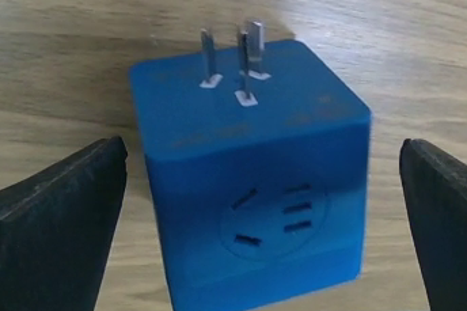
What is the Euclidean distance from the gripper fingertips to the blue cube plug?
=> 0.021 m
